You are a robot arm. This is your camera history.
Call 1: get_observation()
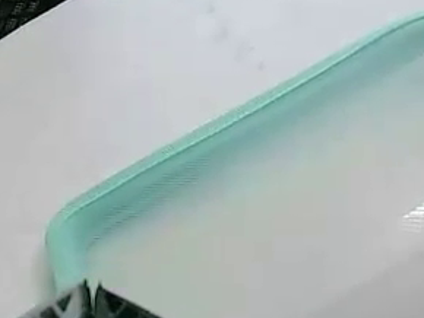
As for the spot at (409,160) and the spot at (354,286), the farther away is the spot at (409,160).
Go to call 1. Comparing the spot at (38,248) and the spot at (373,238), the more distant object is the spot at (38,248).
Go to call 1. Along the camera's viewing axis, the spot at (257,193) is 27.7 centimetres out.
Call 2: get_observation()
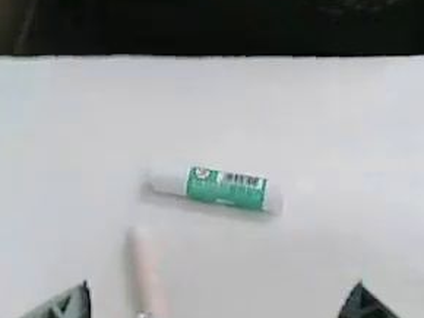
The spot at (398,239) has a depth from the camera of 36.9 centimetres.
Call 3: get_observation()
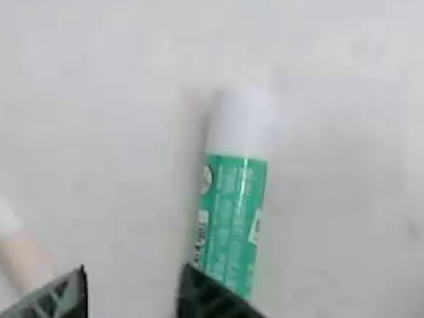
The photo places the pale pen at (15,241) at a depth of 21.5 centimetres.
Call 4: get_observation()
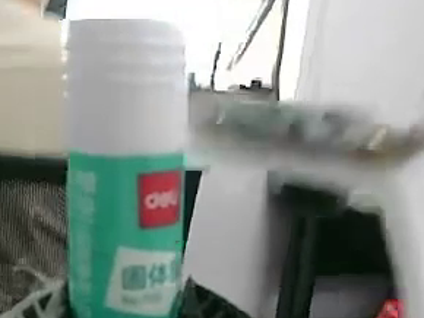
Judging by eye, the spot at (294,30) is 229.8 centimetres from the camera.
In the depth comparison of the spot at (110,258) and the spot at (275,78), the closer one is the spot at (110,258).
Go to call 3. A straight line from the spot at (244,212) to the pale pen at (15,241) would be 7.7 centimetres long.
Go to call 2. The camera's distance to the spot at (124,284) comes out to 33.8 centimetres.
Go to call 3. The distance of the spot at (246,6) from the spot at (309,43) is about 2.3 centimetres.
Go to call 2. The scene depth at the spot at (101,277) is 33.9 centimetres.
